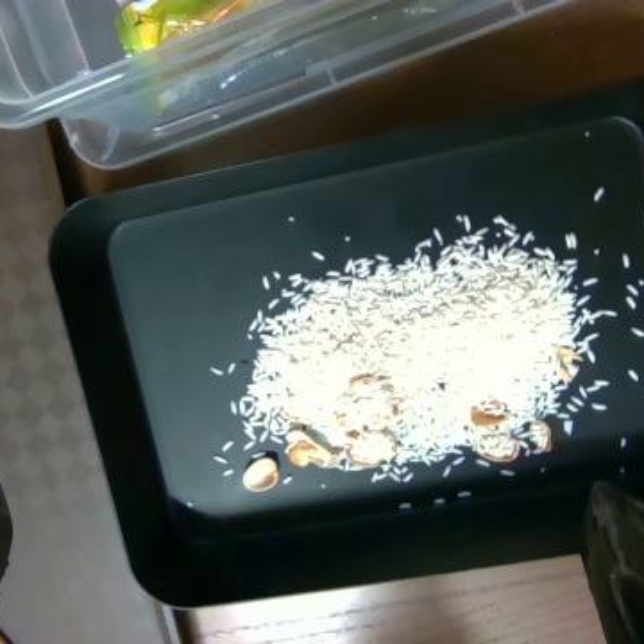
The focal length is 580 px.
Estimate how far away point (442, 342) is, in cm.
26.8
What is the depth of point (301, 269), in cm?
26.9
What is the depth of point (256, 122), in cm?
26.1
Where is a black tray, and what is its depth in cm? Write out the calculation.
Position in the image: (637, 140)
Opposite edges: (379, 138), (469, 565)
Span in the image = √((469 - 379)² + (565 - 138)²) = 436 px
True span ≈ 19.4 cm
Depth = focal length × true span / span in the image = 580 × 19.4 / 436 = 25.8 cm
